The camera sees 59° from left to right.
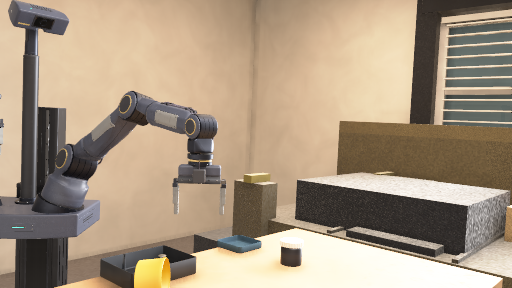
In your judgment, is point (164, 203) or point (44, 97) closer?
point (44, 97)

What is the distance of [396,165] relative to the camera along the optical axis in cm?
357.0

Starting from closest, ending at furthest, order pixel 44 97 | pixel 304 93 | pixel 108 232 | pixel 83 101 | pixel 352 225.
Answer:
pixel 352 225, pixel 44 97, pixel 83 101, pixel 108 232, pixel 304 93

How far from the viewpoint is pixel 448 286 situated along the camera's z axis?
1.301 meters

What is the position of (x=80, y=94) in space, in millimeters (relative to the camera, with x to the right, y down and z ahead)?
(-1469, -414, 3774)

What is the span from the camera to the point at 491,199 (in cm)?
253.2

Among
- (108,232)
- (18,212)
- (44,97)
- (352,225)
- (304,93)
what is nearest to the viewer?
(18,212)

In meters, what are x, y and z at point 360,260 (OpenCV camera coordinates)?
(0.350, 0.391, 1.512)

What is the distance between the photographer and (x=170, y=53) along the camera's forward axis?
14.519 feet

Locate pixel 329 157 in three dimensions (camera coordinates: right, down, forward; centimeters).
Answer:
(75.5, 13.9, 463.1)

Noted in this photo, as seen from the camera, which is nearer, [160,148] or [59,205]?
[59,205]

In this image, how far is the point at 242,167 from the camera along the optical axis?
5.305 m

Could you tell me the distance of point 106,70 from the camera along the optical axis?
12.905ft

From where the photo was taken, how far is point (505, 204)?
109.32 inches

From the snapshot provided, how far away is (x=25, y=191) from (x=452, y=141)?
281.0 centimetres

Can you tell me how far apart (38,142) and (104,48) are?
2384mm

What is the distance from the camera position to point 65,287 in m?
1.165

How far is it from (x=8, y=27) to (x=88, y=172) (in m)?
2.381

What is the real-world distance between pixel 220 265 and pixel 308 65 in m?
3.671

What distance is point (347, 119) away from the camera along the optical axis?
4486mm

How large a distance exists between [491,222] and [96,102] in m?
3.124

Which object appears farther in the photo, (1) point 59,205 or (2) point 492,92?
(2) point 492,92

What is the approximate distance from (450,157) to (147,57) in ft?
9.083
